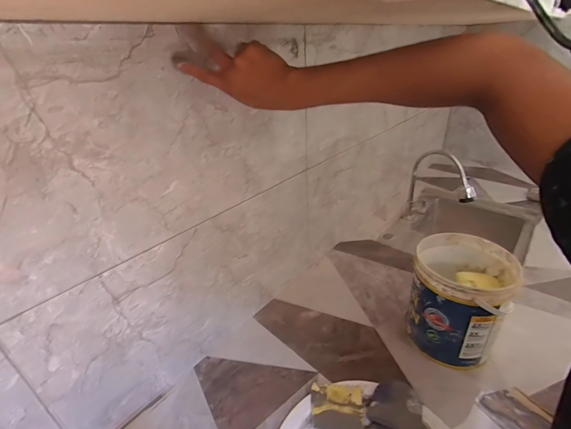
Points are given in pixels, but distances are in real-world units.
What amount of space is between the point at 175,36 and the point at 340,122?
47.5 centimetres

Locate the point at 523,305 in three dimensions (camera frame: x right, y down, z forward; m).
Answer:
(0.541, 0.207, 0.692)

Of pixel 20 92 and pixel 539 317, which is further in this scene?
pixel 539 317

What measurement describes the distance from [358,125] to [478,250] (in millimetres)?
448

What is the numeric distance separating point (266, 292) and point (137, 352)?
31.5 centimetres

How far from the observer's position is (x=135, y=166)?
42.1cm

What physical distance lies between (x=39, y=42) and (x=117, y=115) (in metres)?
0.097

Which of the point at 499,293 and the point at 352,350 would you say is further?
the point at 352,350

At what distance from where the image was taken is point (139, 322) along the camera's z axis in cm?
49.8

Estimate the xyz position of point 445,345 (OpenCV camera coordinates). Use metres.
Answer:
(0.297, 0.243, 0.564)

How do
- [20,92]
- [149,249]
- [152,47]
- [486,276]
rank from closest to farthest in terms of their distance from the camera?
1. [20,92]
2. [152,47]
3. [149,249]
4. [486,276]

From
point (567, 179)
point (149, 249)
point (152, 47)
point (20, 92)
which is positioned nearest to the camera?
point (567, 179)

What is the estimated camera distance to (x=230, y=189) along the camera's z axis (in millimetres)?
569

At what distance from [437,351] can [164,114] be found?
63.0cm

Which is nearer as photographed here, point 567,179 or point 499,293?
point 567,179

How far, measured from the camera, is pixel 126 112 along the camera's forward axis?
0.392 m

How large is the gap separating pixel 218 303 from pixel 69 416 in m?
0.280

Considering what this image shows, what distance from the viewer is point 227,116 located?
1.686ft

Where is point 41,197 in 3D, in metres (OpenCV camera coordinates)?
(-0.280, -0.020, 0.349)

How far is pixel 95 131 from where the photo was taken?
371 millimetres

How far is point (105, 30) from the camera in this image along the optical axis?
0.348 m

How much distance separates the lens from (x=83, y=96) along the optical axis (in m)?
0.351

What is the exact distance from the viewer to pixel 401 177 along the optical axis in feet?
4.088
